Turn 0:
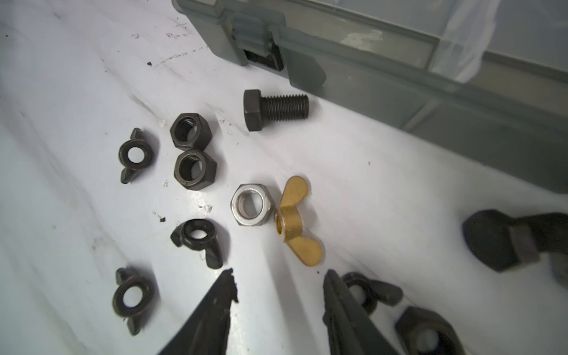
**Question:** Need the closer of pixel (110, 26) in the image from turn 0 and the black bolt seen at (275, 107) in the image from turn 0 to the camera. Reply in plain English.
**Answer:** That's the black bolt seen at (275, 107) in the image from turn 0.

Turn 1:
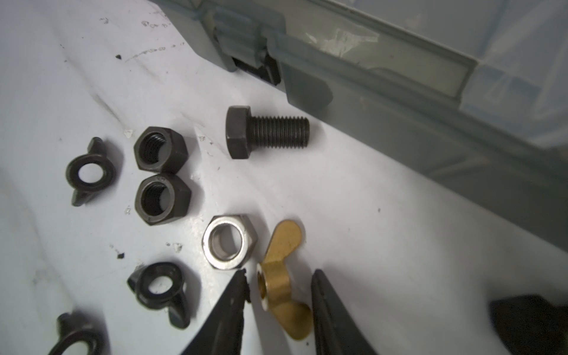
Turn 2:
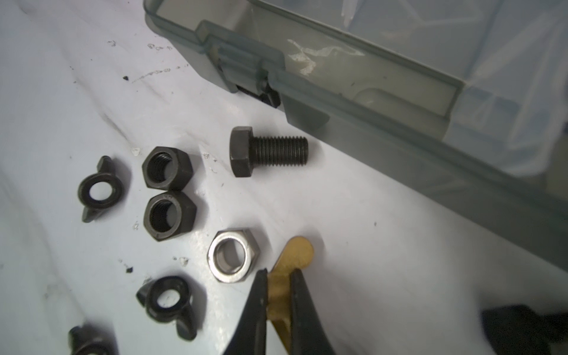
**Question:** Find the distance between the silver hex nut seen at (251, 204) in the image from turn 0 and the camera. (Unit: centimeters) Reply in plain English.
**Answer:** 13.2 cm or so.

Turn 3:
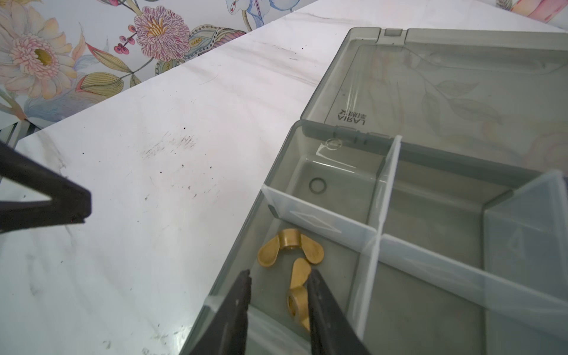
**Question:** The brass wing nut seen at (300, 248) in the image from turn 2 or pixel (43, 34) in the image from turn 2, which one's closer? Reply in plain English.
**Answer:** It looks like the brass wing nut seen at (300, 248) in the image from turn 2 is nearer.

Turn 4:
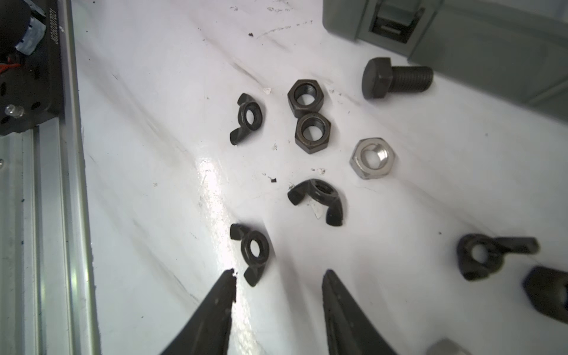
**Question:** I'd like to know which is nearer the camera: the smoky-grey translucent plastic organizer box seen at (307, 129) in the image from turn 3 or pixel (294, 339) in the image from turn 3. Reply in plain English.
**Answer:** Closer: pixel (294, 339) in the image from turn 3

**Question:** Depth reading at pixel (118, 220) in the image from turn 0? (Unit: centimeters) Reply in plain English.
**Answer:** 14.8 cm, roughly.

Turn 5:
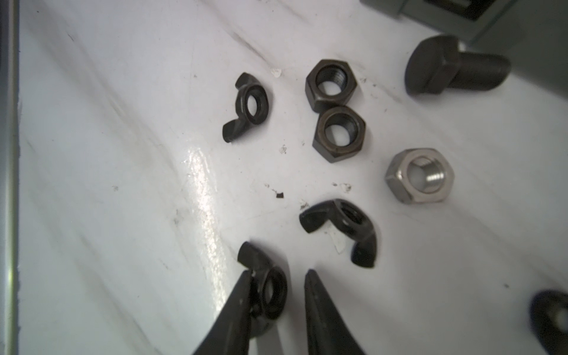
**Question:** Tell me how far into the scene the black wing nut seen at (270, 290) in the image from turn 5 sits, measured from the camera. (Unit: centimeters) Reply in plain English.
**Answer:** Estimated at 8.8 cm.

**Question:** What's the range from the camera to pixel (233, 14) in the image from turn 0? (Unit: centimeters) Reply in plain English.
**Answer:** That's 10.1 cm.

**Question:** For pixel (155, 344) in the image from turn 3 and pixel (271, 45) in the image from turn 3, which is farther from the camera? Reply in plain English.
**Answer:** Looks like pixel (271, 45) in the image from turn 3.

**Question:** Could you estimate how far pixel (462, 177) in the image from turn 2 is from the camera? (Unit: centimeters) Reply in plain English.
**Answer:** 6.1 cm, roughly.

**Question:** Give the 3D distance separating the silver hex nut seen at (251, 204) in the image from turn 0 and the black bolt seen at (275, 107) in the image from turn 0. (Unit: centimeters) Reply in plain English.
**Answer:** About 6.1 cm.

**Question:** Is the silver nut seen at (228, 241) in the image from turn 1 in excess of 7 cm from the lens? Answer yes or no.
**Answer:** Yes

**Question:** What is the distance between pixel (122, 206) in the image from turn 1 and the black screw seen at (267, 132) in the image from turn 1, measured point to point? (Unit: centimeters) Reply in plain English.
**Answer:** About 9.8 cm apart.

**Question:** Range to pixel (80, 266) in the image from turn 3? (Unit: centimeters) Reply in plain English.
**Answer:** About 18.9 cm.

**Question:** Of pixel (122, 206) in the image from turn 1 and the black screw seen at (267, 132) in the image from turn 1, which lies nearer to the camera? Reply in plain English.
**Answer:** The black screw seen at (267, 132) in the image from turn 1 is closer.

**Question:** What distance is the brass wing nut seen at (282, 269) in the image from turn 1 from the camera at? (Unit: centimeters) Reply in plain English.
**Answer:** Depth: 9.0 cm.

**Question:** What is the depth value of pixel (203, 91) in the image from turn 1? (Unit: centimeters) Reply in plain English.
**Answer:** I'd say 12.4 cm.

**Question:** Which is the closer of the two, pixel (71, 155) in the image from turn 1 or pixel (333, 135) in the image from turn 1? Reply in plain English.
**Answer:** Pixel (333, 135) in the image from turn 1 sits closer.

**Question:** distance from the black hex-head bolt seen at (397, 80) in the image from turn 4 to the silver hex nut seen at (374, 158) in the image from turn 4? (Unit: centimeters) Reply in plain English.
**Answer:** Looks like 5.0 cm.

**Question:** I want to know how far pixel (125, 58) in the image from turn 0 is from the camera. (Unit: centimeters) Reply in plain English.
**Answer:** Approximately 17.5 cm.

